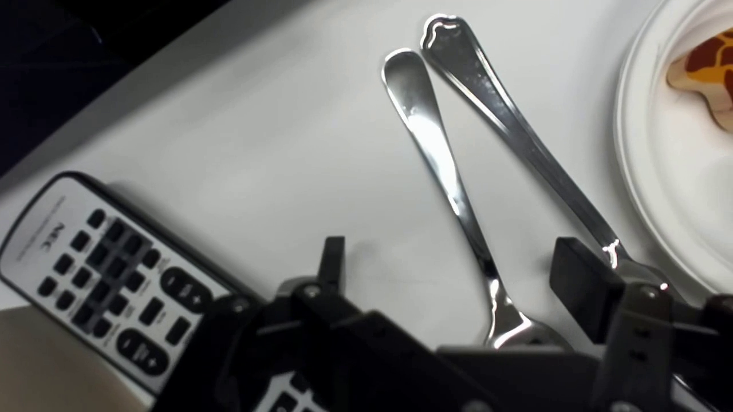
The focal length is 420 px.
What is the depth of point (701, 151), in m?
0.172
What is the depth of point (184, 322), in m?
0.156
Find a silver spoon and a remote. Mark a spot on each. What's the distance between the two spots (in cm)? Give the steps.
Silver spoon: at (515, 329), depth ≈ 17.2 cm
Remote: at (95, 264), depth ≈ 15.9 cm
Offset across the image ≈ 16.6 cm
Depth offset = 17.2 - 15.9 = 1.3 cm
Total distance = sqrt(offset across the image^2 + depth offset^2) = sqrt(16.6^2 + 1.3^2) = 16.7 cm
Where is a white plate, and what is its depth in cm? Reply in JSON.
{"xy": [673, 145], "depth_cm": 17.3}
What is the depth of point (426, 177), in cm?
17.9
